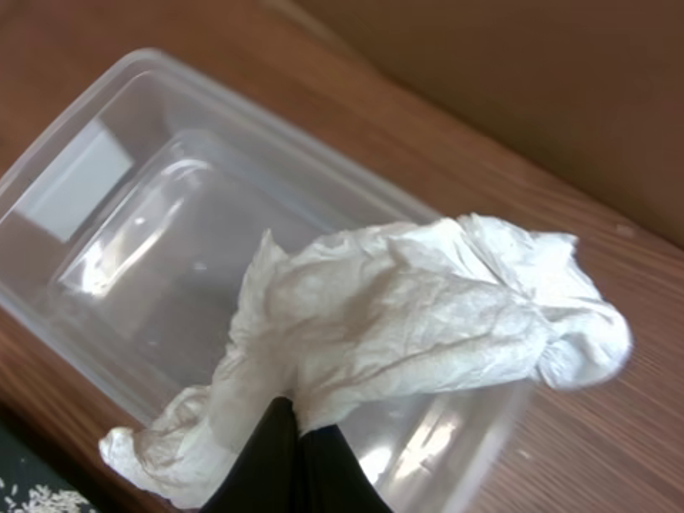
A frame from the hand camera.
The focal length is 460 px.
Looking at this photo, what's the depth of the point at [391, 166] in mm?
Approx. 402 mm
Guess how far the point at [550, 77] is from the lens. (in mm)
Approx. 333 mm
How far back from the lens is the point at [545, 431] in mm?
Approx. 343 mm
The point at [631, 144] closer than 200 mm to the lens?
No
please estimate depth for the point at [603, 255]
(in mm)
Approx. 386 mm
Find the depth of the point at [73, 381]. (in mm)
Approx. 332 mm
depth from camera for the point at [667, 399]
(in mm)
Approx. 355 mm
